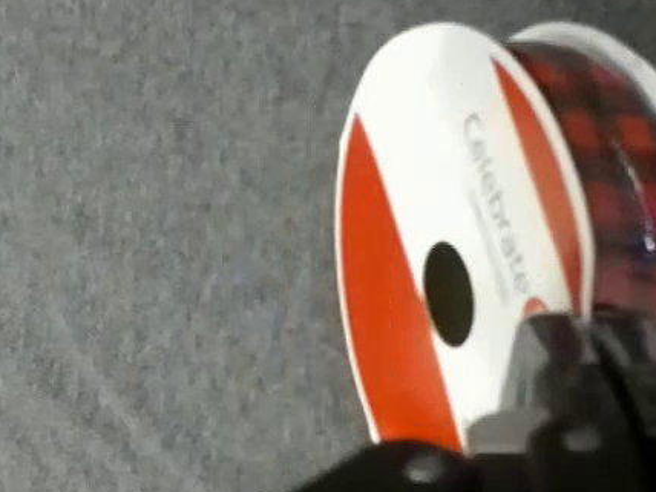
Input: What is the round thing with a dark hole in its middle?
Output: A spool of ribbon
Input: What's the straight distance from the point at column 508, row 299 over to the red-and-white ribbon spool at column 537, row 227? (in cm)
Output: 1.5 cm
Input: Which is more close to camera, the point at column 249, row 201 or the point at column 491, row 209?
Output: the point at column 491, row 209
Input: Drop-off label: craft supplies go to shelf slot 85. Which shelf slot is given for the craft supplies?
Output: The craft supplies go to shelf slot 85.
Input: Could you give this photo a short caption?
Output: A robot gripper reaches a spool of plaid ribbon on a grey surface.
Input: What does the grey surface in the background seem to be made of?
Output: Grey fabric or carpet
